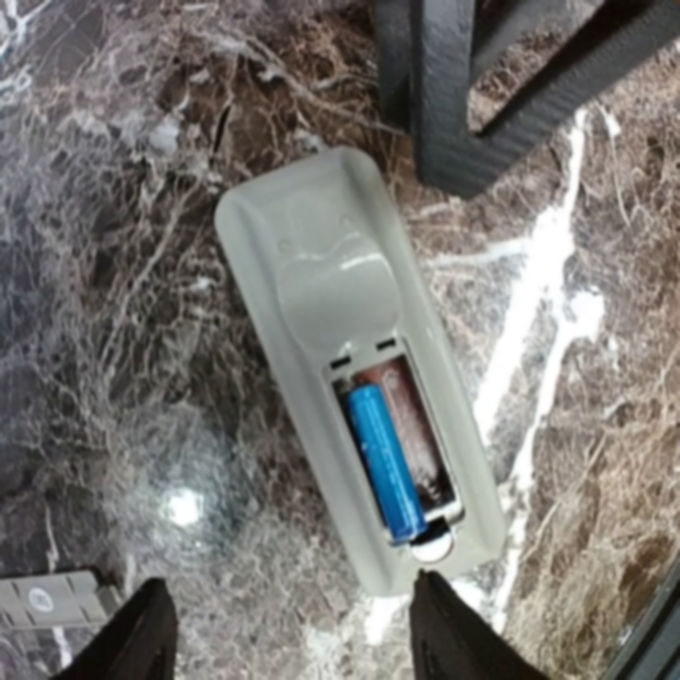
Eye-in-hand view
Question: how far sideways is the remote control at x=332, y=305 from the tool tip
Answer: 0.4 inches right

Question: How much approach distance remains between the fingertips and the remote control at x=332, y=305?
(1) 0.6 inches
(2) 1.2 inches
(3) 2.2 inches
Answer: (3) 2.2 inches

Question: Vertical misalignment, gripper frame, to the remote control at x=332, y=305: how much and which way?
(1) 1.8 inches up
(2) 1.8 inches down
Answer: (1) 1.8 inches up

